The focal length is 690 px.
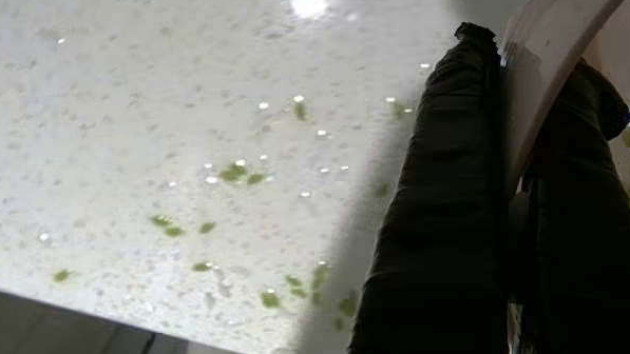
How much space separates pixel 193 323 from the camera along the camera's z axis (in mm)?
361

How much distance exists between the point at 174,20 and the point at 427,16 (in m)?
0.103

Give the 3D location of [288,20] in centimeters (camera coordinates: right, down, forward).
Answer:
(-1.0, -6.5, 28.5)

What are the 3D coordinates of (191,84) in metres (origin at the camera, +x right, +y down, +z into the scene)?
(-0.051, -0.040, 0.301)

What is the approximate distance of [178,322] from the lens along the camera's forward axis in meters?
0.360

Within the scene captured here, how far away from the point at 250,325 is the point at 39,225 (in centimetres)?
10.7

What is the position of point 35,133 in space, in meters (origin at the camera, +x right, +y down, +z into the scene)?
(-0.115, -0.020, 0.312)

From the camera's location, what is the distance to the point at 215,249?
33.9 centimetres

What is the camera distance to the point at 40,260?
0.342 meters

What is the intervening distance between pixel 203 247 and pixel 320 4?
5.08 inches

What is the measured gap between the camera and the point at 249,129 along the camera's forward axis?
0.310 m

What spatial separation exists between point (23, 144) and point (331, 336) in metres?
0.169

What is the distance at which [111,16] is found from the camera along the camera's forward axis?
28.8 cm

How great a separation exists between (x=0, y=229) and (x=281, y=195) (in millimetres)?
123

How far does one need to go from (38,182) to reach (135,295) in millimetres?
70

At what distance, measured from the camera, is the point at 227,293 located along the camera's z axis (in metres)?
0.351

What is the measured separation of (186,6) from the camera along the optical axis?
284 mm

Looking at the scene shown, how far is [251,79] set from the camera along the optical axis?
0.981 ft
